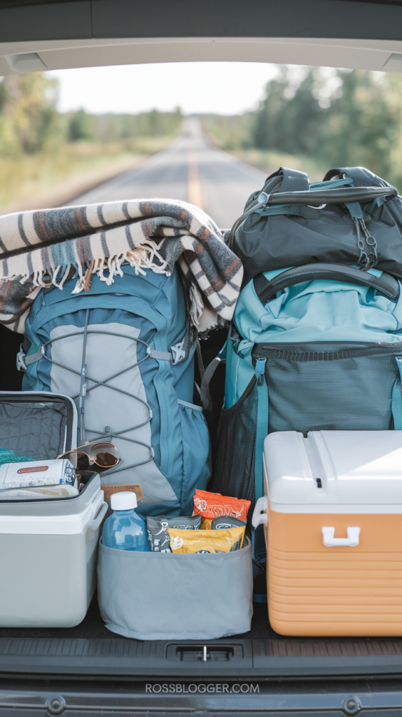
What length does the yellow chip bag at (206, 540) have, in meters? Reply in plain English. From one end to the other, the yellow chip bag at (206, 540) is roughly 0.13 m.
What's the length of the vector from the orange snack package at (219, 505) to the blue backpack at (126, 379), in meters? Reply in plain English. In the real scene, the orange snack package at (219, 505) and the blue backpack at (126, 379) are separated by 0.32 m, point to point.
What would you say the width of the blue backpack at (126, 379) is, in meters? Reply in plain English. From the image, the width of the blue backpack at (126, 379) is estimated at 0.38 m.
